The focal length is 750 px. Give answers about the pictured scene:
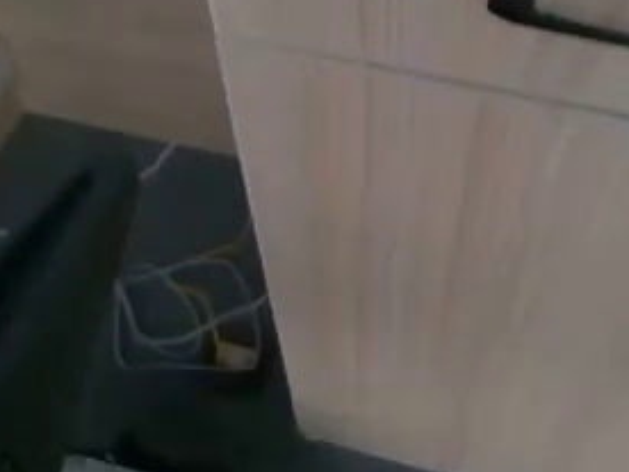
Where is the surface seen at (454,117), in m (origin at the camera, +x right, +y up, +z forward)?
(0.088, 0.075, 0.459)

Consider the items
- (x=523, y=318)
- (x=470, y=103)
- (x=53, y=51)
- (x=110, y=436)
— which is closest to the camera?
(x=470, y=103)

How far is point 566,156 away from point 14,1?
3.728 feet

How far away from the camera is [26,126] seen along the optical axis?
1472 mm

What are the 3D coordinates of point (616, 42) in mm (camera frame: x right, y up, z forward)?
(149, 95, 351)

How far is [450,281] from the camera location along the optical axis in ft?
2.148

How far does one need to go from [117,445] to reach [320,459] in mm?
315

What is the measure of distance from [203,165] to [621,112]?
1.043 m

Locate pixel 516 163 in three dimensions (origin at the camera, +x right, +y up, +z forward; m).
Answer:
(0.133, 0.048, 0.480)

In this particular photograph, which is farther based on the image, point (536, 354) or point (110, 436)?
point (110, 436)

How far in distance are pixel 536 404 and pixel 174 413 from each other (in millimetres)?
601

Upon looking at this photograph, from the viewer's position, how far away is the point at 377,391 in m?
0.958

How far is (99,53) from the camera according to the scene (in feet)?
4.467

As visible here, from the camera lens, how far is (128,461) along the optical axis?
1184mm

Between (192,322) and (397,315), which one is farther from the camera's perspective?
(192,322)

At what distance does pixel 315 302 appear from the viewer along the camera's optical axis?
783 millimetres

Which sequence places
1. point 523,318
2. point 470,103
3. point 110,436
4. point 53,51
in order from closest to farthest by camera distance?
point 470,103 < point 523,318 < point 110,436 < point 53,51

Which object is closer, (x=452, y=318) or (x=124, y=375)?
(x=452, y=318)

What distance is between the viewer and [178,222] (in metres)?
1.341

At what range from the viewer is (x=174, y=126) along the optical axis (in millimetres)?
1453

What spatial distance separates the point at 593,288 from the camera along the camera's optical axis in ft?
1.936

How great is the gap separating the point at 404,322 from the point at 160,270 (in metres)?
0.648

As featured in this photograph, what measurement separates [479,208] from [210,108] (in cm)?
93.9
